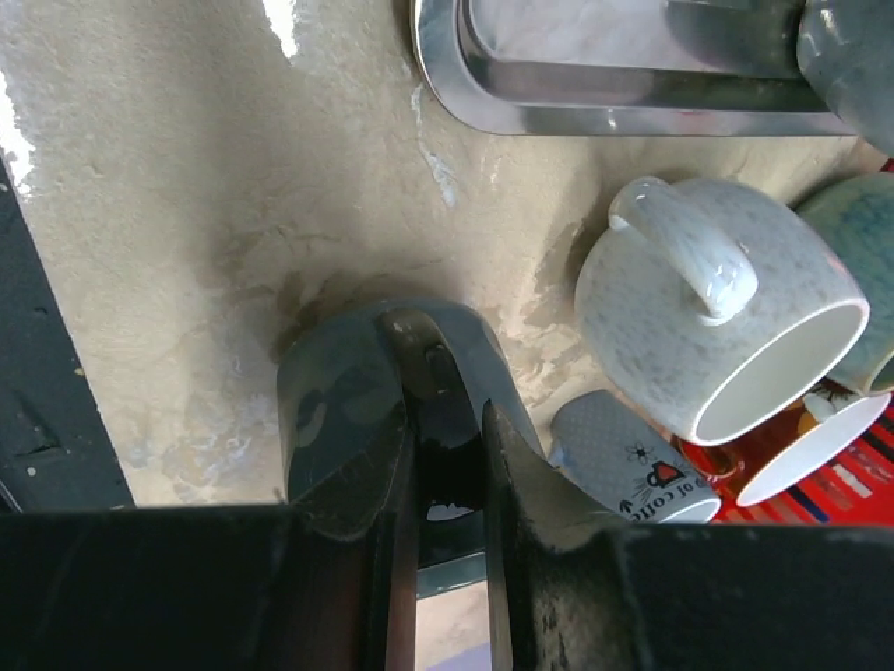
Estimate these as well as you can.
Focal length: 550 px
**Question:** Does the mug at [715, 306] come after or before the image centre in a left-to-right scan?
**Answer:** After.

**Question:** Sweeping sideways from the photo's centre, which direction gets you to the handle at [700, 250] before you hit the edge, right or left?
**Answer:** Right.

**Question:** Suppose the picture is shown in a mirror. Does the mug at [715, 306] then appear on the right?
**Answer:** No.

